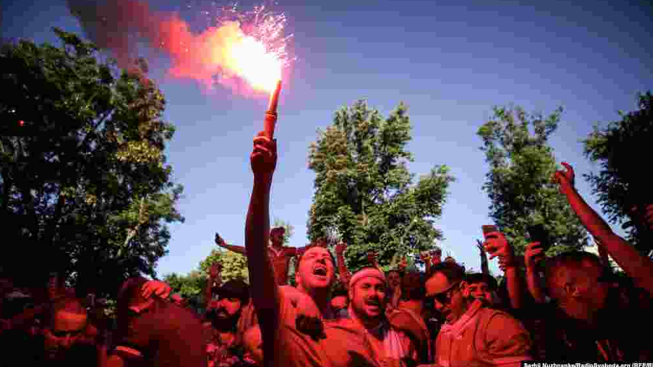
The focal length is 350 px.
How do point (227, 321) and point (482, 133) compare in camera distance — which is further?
point (482, 133)

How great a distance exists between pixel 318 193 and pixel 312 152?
3.70 m

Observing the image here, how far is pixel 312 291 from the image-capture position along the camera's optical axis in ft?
9.51

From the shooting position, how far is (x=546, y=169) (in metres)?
29.1

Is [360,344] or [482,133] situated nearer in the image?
[360,344]

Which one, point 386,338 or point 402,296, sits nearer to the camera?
point 386,338

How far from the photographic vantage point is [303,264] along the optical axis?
3.00 metres

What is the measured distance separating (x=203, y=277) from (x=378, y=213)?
50.5 meters

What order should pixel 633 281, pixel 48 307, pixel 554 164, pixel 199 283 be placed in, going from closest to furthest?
1. pixel 633 281
2. pixel 48 307
3. pixel 554 164
4. pixel 199 283

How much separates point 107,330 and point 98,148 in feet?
58.7

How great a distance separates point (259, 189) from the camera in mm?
1747

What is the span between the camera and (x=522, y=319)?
363cm

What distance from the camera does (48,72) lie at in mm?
17061

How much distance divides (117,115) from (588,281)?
21673 mm

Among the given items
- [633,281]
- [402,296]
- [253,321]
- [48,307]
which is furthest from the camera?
[402,296]

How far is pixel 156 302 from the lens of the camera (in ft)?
9.89

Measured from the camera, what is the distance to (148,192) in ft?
72.4

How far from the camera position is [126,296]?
2.95m

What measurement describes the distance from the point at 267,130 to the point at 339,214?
2420cm

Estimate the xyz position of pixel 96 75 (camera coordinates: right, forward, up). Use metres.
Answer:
(-12.37, 18.83, 5.78)

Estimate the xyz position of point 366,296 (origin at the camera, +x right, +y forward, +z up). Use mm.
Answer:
(403, 3498, -1124)

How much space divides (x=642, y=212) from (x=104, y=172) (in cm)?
2212

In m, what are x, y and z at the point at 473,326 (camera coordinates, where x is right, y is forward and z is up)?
(1.28, 3.07, -1.25)
